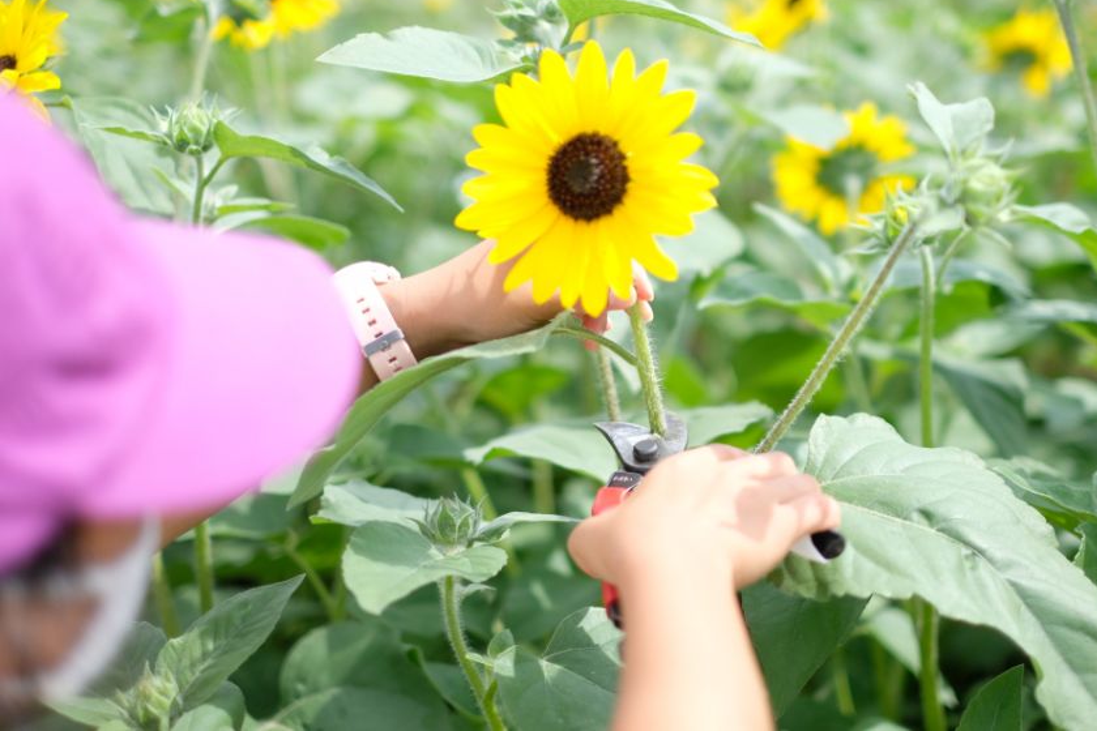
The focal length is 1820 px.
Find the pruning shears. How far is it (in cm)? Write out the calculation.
Location: (641, 462)
Opposite edges: (594, 426), (837, 556)
Span in pixels = √((837 - 594)² + (556 - 426)²) = 276 px
Physical span ≈ 13.9 cm
Distance from the camera = focal length · physical span / span in pixels = 1820 · 13.9 / 276 = 91.7 cm
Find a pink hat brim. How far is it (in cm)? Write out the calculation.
Location: (234, 372)
Opposite edges: (171, 511), (291, 244)
Span in pixels = √((291 - 171)² + (511 - 244)²) = 293 px
Physical span ≈ 12.2 cm
Distance from the camera = focal length · physical span / span in pixels = 1820 · 12.2 / 293 = 75.8 cm
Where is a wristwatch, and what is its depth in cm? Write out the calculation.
Location: (374, 317)
Opposite edges: (355, 264), (393, 375)
Span in pixels = √((393 - 355)² + (375 - 264)²) = 117 px
Physical span ≈ 6.4 cm
Distance from the camera = focal length · physical span / span in pixels = 1820 · 6.4 / 117 = 99.6 cm
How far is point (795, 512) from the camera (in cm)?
83.9
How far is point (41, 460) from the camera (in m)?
0.711
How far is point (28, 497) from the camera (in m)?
0.715
